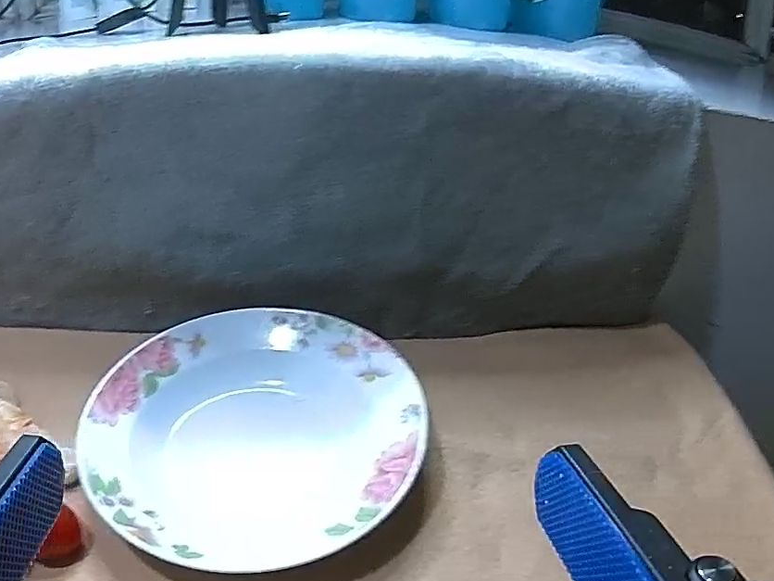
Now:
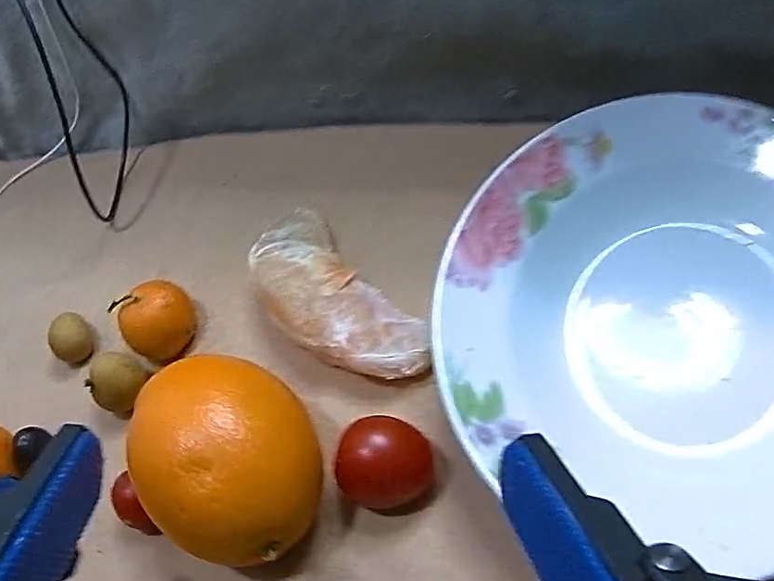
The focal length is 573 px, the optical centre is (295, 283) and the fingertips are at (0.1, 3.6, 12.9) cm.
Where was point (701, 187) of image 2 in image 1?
[269, 364]
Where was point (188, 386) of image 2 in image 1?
out of view
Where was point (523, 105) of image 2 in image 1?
[158, 319]
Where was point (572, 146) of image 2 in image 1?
[179, 343]
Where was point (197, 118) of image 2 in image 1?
out of view
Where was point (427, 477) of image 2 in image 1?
[76, 537]
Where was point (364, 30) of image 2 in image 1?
[53, 260]
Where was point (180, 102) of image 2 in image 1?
out of view
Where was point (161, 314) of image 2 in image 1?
out of view
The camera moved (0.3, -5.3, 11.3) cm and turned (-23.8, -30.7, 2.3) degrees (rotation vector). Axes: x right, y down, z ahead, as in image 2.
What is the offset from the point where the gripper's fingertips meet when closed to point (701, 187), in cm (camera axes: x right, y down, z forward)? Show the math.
Same point in image 1: (269, 364)
Lens distortion: too large to triangulate
Estimated depth: about 17.5 cm
Right of the camera: about 15.4 cm
Down from the camera: about -3.6 cm
Offset = (right, down, depth) - fingertips = (15.4, -3.6, 17.5) - (0.1, 3.6, 12.9) = (15.3, -7.2, 4.6) cm
Would the fingertips close on that exact spot? no
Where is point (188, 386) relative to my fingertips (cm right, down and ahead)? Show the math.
Same point in image 1: out of view, so can't triangulate
Estimated depth: about 17.7 cm
Right of the camera: about -3.4 cm
Down from the camera: about 3.3 cm
Offset = (right, down, depth) - fingertips = (-3.4, 3.3, 17.7) - (0.1, 3.6, 12.9) = (-3.5, -0.3, 4.8) cm
Would the fingertips close on that exact spot? no
